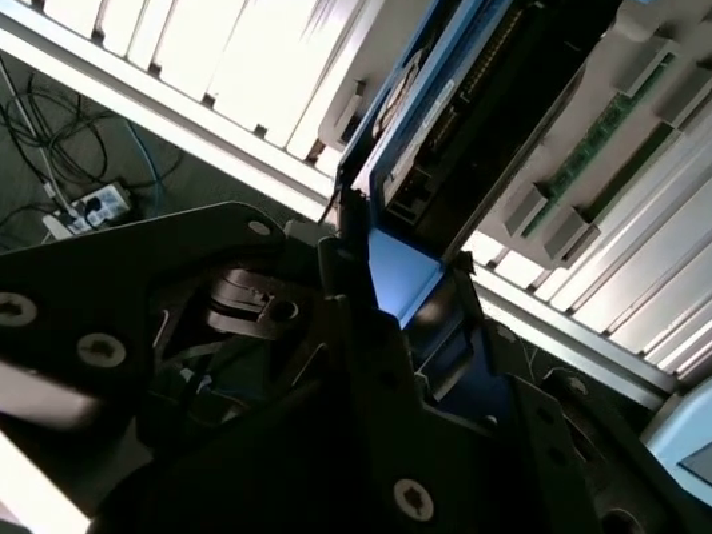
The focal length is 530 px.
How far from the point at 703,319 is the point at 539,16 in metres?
0.39

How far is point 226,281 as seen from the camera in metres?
0.10

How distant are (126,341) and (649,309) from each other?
1.442ft

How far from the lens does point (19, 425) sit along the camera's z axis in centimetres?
6.4

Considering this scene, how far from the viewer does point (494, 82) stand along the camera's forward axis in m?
0.13

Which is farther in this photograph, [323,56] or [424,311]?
[323,56]

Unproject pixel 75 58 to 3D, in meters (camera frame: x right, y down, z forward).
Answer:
(-0.187, -0.139, 0.351)

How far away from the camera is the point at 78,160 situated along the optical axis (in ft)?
4.12

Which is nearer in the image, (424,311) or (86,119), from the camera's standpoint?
(424,311)

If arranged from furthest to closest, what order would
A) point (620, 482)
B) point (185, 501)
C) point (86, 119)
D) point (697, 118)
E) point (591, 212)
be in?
1. point (86, 119)
2. point (591, 212)
3. point (697, 118)
4. point (620, 482)
5. point (185, 501)

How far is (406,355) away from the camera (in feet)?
0.30

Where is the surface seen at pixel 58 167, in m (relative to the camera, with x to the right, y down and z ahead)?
(-0.719, -0.240, 1.264)

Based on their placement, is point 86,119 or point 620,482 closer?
point 620,482

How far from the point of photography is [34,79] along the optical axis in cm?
116.9

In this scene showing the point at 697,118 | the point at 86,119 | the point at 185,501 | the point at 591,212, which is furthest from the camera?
the point at 86,119

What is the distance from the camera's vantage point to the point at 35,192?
4.252 feet

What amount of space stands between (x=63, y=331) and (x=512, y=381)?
77 mm

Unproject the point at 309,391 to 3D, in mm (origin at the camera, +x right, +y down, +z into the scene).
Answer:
(-8, 20, 84)

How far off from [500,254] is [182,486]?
0.37 meters

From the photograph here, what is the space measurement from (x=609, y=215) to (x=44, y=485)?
39.7cm

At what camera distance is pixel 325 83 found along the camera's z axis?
351 millimetres

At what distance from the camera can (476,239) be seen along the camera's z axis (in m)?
0.40

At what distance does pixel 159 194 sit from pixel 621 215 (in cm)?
113.4
